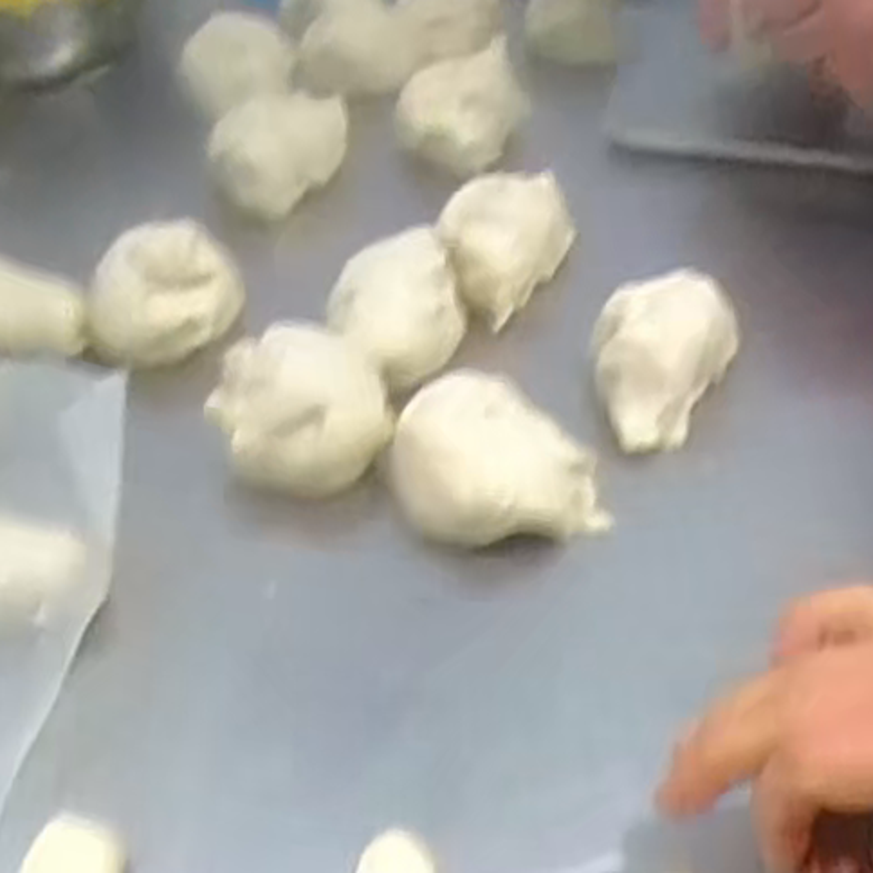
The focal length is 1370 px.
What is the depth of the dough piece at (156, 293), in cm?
65.2
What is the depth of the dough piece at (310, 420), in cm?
59.5
